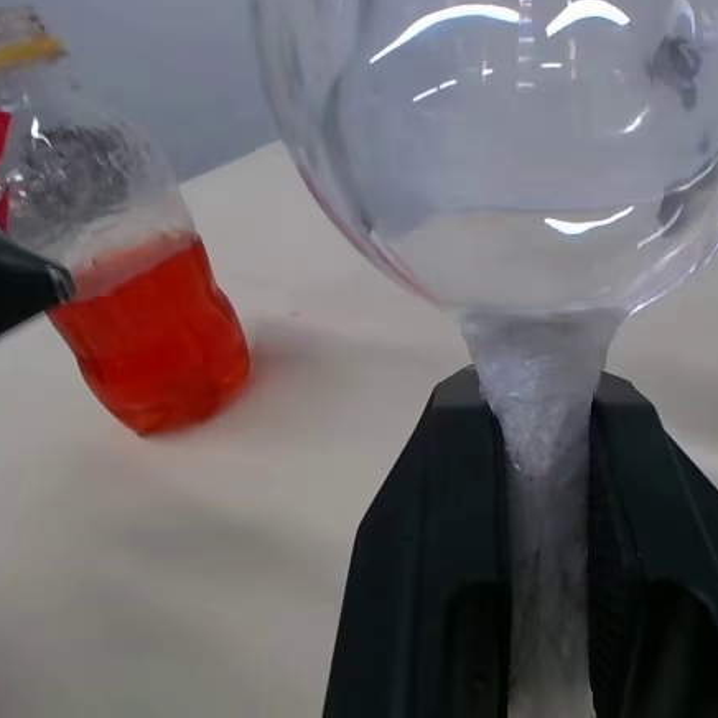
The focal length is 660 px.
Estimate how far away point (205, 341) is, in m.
0.274
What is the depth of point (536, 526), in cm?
7.2
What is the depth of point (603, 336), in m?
0.088
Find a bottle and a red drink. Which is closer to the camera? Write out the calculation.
Bottle: at (76, 186), depth ≈ 23.4 cm
Red drink: at (157, 343), depth ≈ 26.1 cm
Depths: 23.4 < 26.1
Closer: bottle
